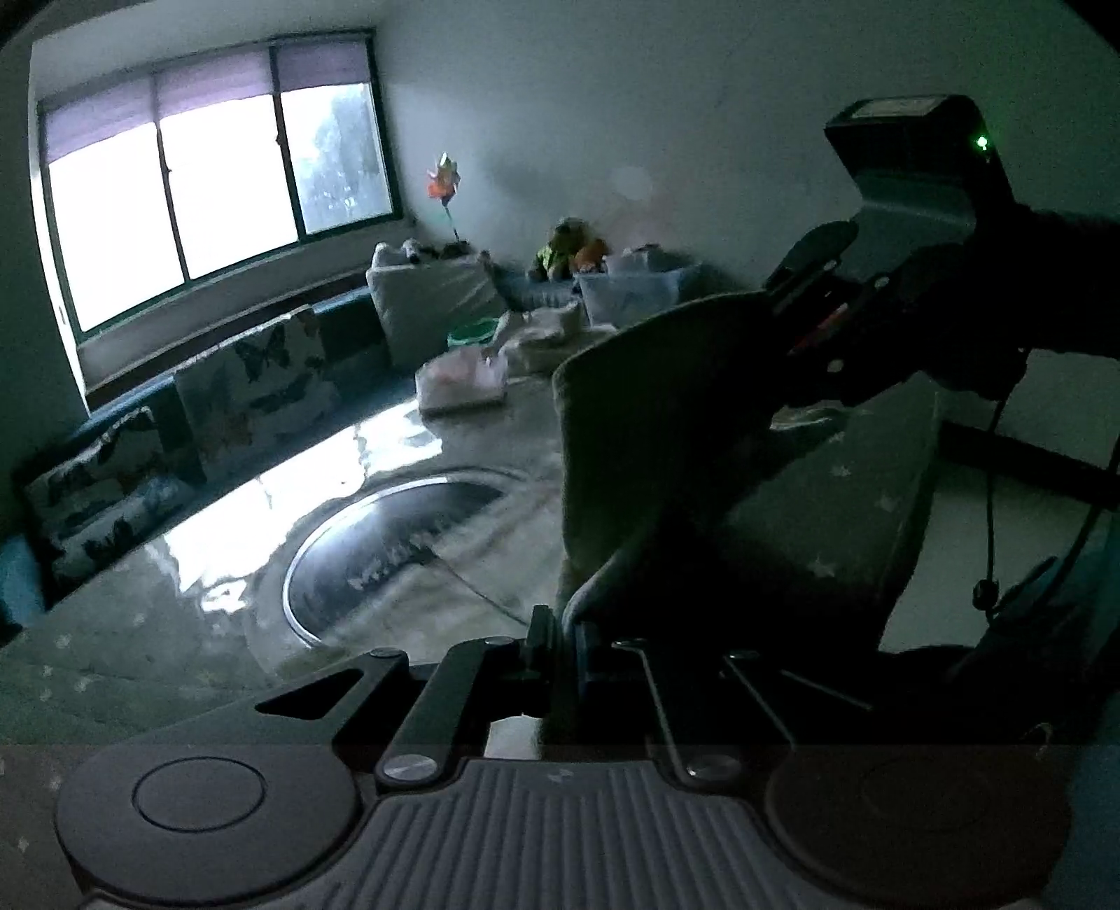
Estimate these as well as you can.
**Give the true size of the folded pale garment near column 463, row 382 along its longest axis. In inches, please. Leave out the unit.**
5.1

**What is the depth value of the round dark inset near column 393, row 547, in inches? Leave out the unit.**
17.1

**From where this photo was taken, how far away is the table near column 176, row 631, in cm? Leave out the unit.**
36.7

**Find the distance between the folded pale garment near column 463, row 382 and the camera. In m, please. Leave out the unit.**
0.679

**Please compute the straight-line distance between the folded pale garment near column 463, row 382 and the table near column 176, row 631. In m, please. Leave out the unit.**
0.470

